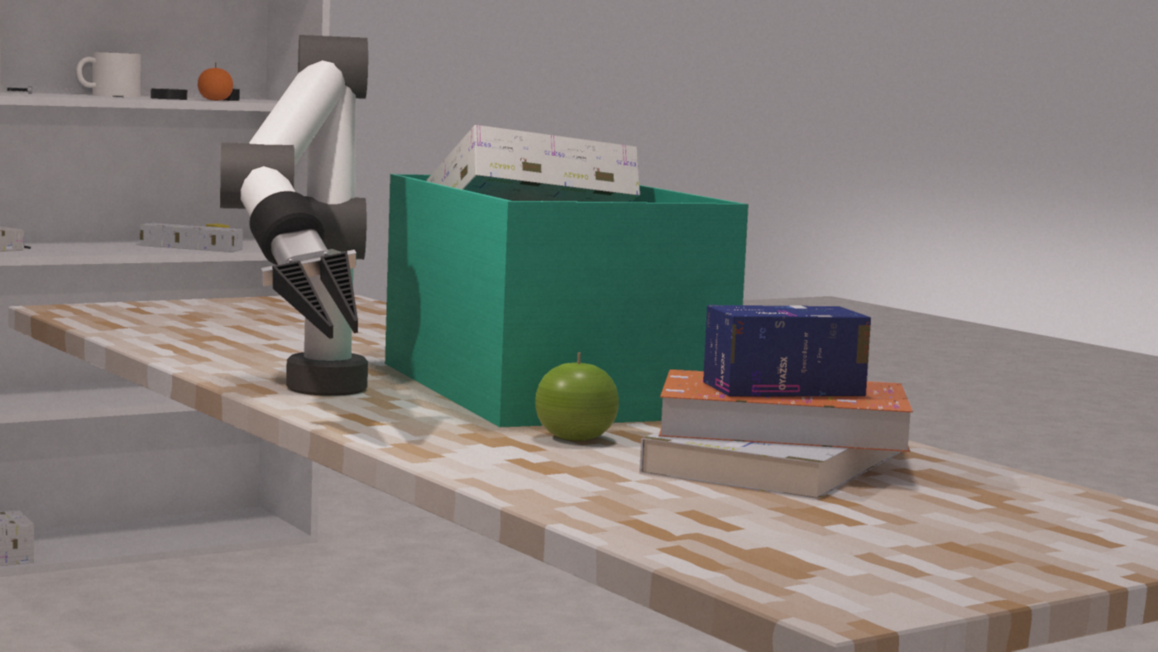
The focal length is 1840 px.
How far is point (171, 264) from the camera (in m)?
3.724
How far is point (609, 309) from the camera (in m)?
1.812
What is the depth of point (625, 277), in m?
1.814
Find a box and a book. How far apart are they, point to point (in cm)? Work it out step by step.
Box: at (787, 351), depth ~ 163.0 cm
Book: at (787, 416), depth ~ 160.3 cm
Offset across the image ~ 5.7 cm
Depth offset = 163.0 - 160.3 = 2.7 cm
Straight-line distance = sqrt(offset across the image**2 + depth offset**2) = sqrt(5.7**2 + 2.7**2) = 6.3 cm
